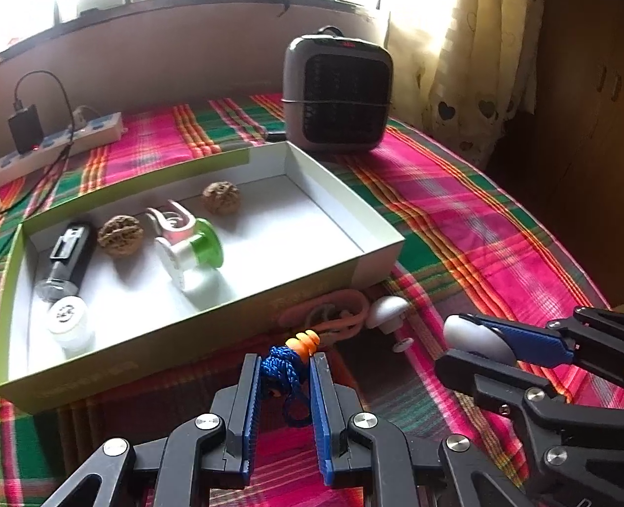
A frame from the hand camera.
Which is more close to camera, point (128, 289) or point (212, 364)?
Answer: That's point (212, 364).
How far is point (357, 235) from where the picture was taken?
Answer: About 21.1 centimeters from the camera.
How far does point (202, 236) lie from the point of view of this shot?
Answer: That's 16.7 centimeters.
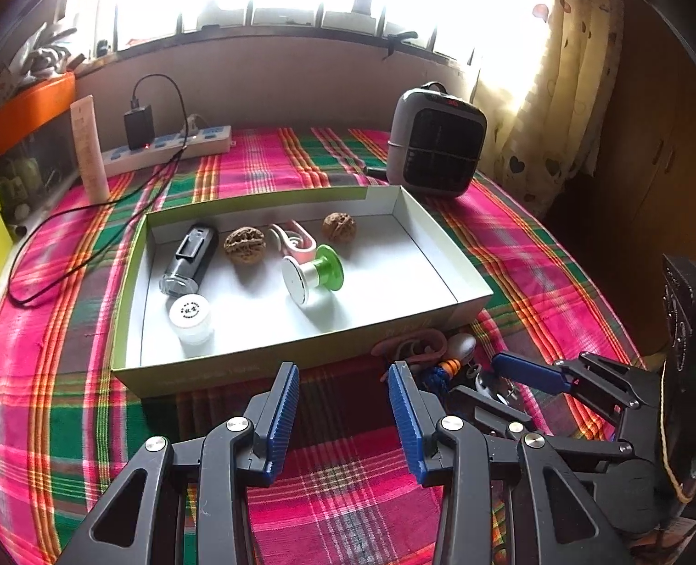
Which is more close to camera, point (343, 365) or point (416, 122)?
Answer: That's point (343, 365).
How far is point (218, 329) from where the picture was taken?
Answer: About 16.6 centimeters from the camera.
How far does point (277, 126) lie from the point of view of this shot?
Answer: That's 50.9 centimeters.
